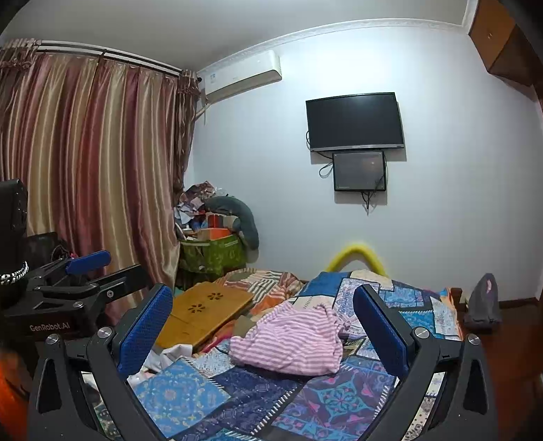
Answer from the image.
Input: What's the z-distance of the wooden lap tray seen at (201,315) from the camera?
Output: Roughly 0.81 meters from the viewpoint.
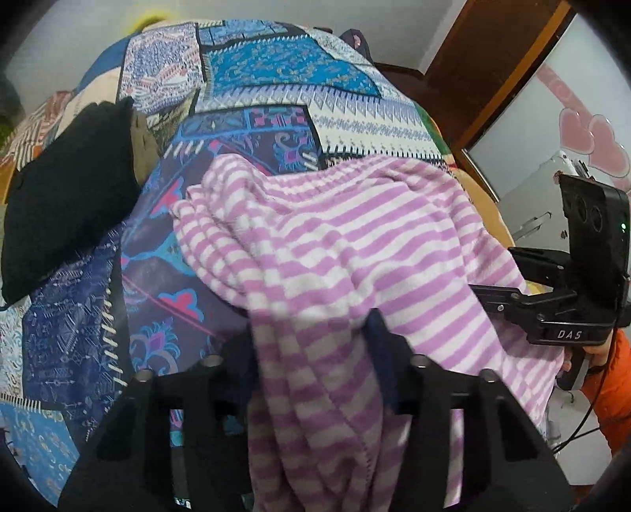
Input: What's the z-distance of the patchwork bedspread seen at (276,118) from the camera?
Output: Roughly 0.22 meters from the viewpoint.
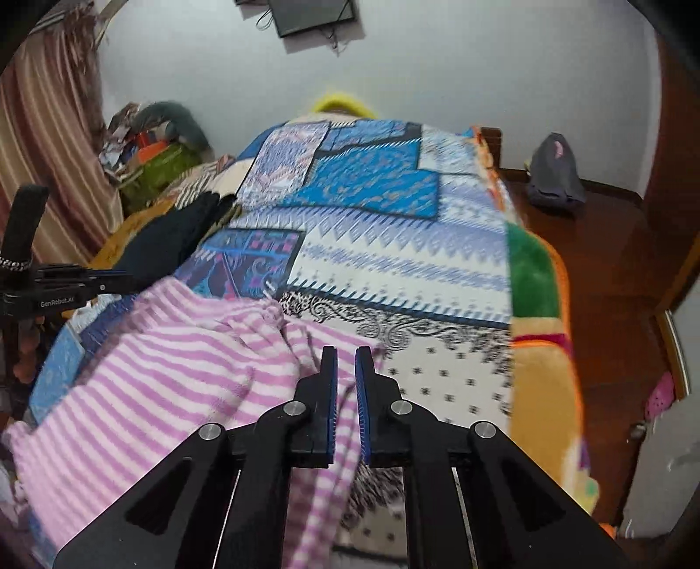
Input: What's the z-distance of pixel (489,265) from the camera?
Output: Roughly 0.25 meters from the viewpoint.
